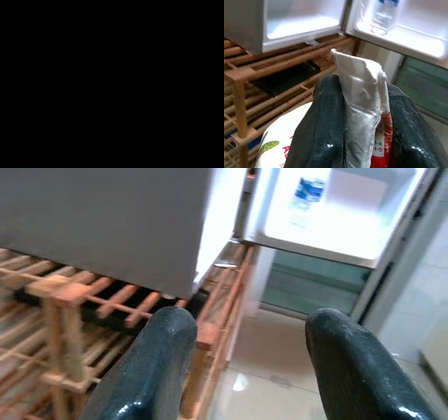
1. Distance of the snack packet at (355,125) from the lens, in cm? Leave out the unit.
6.5
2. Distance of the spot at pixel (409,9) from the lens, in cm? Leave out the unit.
58.9
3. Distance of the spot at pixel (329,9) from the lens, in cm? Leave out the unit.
73.0
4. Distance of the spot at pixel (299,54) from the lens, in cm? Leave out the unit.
54.7
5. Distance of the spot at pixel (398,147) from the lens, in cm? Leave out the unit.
5.8
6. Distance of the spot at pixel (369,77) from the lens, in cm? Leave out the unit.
6.1
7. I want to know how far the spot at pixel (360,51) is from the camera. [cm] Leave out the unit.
80.4
